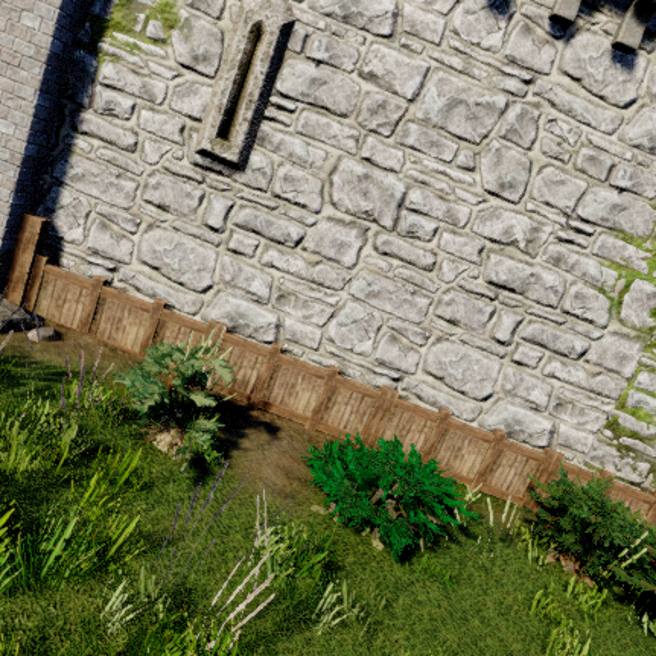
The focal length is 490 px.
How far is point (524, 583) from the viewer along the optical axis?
6.41 m

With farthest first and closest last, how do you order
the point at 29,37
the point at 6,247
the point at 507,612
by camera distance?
the point at 6,247
the point at 29,37
the point at 507,612

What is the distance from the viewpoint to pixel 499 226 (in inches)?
296

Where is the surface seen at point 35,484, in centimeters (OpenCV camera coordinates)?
(-277, 148, 480)

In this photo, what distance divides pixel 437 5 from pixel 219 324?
5779mm

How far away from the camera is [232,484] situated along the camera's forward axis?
20.0 feet

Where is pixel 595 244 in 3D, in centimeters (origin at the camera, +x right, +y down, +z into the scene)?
(423, -133, 750)

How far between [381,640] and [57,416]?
3972 mm

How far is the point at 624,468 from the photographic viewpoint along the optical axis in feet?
27.3

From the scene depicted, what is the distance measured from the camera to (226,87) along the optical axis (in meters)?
7.13

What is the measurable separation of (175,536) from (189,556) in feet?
0.91

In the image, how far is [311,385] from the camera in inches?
320

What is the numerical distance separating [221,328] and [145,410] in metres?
2.23

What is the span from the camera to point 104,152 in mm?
7580

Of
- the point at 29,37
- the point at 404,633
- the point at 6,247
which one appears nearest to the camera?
the point at 404,633

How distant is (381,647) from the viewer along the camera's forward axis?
4648mm

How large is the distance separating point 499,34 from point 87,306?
7.55 metres

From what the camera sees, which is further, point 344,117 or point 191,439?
point 344,117

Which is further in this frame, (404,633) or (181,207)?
(181,207)

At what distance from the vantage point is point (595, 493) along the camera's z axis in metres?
7.01

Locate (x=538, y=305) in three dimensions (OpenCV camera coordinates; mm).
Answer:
(3415, -383, 7773)

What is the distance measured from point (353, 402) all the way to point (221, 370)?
8.82 feet
